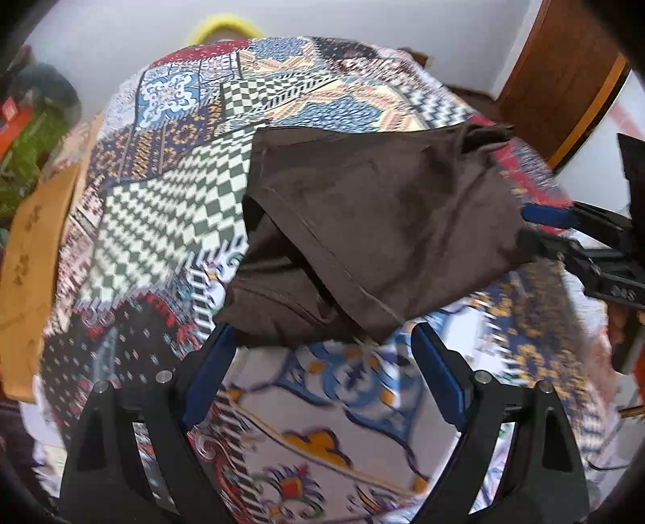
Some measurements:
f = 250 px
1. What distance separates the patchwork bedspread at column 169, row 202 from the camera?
251 mm.
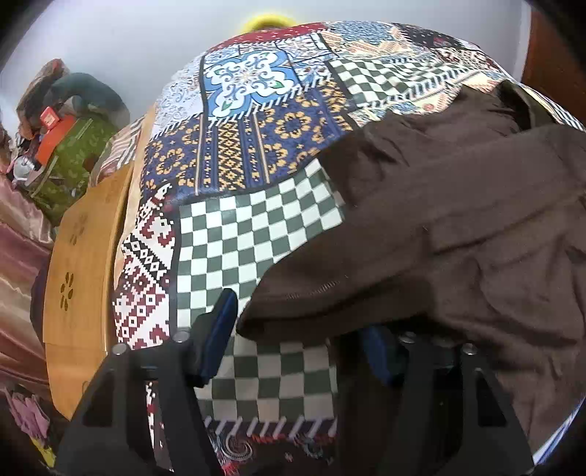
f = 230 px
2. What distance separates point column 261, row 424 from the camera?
94 mm.
